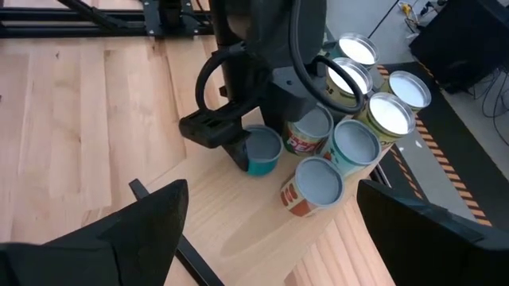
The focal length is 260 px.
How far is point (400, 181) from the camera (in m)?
1.64
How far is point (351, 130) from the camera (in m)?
0.33
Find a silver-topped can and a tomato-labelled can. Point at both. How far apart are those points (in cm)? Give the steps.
Silver-topped can: at (386, 115), depth ≈ 33.6 cm
Tomato-labelled can: at (313, 187), depth ≈ 31.1 cm
Offset in the image plane ≈ 13.6 cm
Depth offset = 33.6 - 31.1 = 2.5 cm
Distance = sqrt(offset in the image plane^2 + depth offset^2) = sqrt(13.6^2 + 2.5^2) = 13.8 cm
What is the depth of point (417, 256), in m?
0.07
